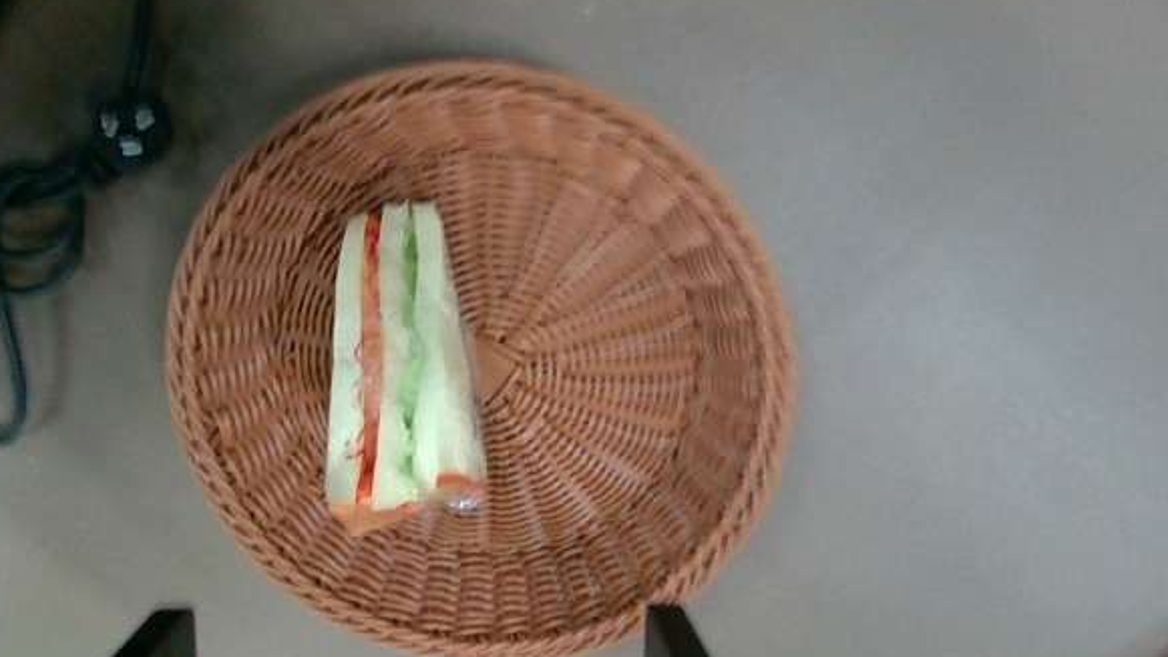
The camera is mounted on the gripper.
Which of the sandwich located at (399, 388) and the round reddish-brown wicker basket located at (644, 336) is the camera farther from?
The round reddish-brown wicker basket is the farther one.

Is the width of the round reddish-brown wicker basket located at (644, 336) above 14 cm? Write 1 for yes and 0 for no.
1

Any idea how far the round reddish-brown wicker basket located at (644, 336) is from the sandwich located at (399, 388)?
That's roughly 0.132 m.

